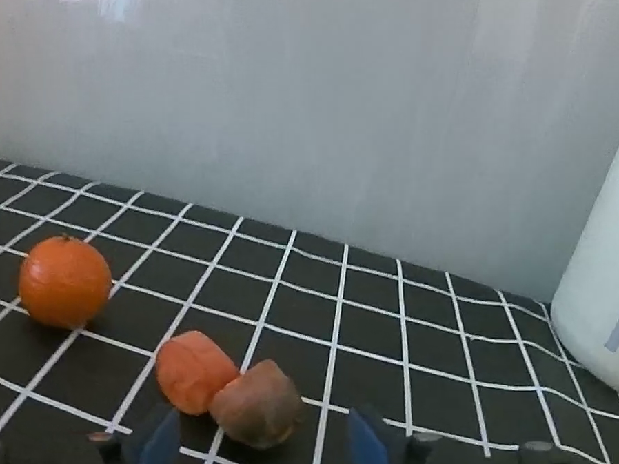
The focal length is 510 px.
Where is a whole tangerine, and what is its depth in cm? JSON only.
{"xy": [65, 281], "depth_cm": 20.1}
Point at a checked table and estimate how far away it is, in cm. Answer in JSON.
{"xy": [416, 323], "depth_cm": 28.8}
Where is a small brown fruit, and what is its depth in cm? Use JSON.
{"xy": [256, 403], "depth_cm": 17.0}
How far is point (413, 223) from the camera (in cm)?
36.5
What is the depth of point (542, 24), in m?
0.28
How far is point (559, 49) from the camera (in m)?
0.28
